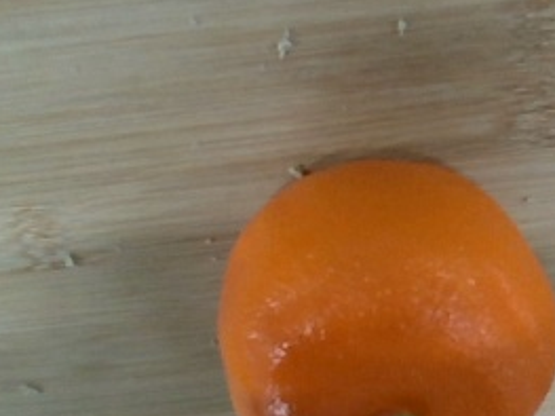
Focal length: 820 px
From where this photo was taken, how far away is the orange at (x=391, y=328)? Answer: 15.4 cm
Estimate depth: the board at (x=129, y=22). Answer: 18.1 cm
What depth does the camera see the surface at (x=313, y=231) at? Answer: 16.6 cm
